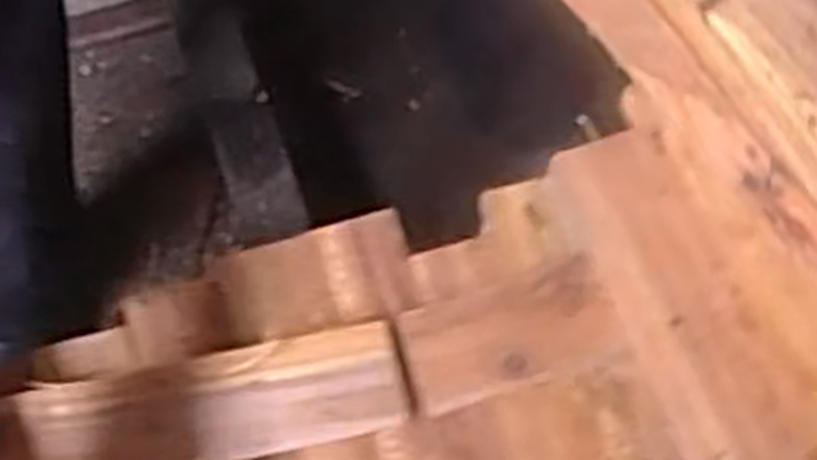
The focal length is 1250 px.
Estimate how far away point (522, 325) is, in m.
0.625
